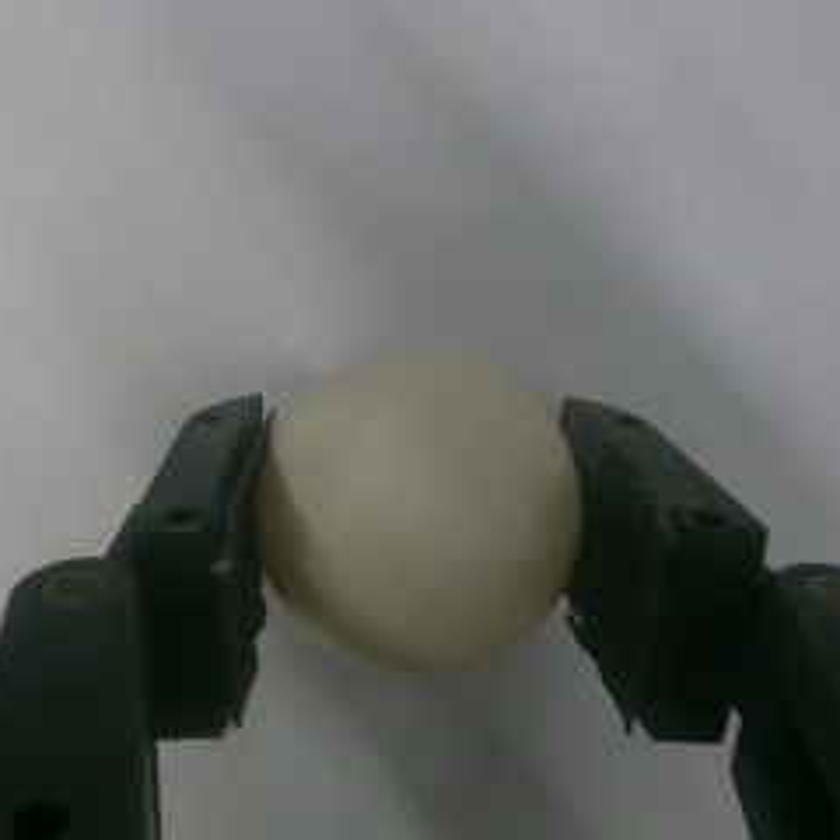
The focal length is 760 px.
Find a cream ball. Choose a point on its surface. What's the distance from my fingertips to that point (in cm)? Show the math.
Where the fingertips would meet: at (395, 463), depth ≈ 11.2 cm
Cream ball: at (418, 509), depth ≈ 7.2 cm
Forward = object depth − fingertip depth = 7.2 − 11.2 = -4.0 cm
Right of the fingertips ≈ -0.1 cm
Down from the fingertips ≈ 0.2 cm
Total distance = √(forward² + right² + down²) = √((-4.0)² + (-0.1)² + 0.2²) = 4.0 cm
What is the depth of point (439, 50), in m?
0.135
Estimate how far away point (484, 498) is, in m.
0.073
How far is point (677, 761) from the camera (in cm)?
13.4
